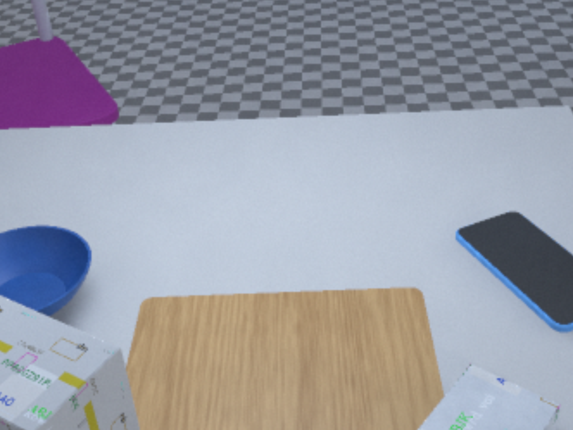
<question>How far off is the phone at [541, 271] from whoever took this picture?</question>
<answer>70.9 cm</answer>
<question>Determine whether the spot at [472, 242] or the spot at [59, 389] is closer to the camera.</question>
<answer>The spot at [59, 389]</answer>
<question>Range to the spot at [52, 270]?</question>
<answer>75.4 cm</answer>
<question>What is the depth value of the bowl at [28, 266]?</question>
<answer>75.8 cm</answer>
<question>Compute the norm of the vector from the spot at [175, 177] to the phone at [541, 271].</question>
<answer>39.8 cm</answer>
